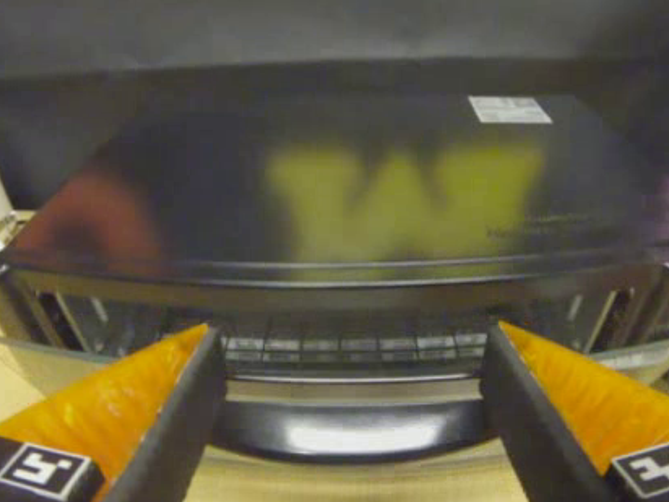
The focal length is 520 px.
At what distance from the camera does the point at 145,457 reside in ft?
0.312

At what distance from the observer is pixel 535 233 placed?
0.205 metres

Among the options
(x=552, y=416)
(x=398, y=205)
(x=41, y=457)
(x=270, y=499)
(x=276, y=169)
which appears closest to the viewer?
(x=41, y=457)

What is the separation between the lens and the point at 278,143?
29.4 centimetres

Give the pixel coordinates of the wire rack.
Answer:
(359,343)

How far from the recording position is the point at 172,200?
238 mm

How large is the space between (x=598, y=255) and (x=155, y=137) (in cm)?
26.1

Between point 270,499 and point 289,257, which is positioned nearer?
point 289,257

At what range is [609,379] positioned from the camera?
0.116 m

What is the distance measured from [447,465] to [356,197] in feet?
0.717

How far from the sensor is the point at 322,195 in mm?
239

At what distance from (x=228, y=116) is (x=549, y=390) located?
0.952 feet

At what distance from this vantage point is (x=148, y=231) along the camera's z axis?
0.703ft

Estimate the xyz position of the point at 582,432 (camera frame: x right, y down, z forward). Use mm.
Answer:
(51, 48, 97)

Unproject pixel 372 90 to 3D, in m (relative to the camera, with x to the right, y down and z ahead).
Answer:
(0.040, -0.191, 0.521)

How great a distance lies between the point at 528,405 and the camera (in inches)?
4.55

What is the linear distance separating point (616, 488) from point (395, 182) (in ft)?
0.647

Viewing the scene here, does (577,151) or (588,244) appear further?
(577,151)

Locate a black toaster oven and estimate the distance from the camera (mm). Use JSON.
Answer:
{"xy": [375, 203], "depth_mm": 232}
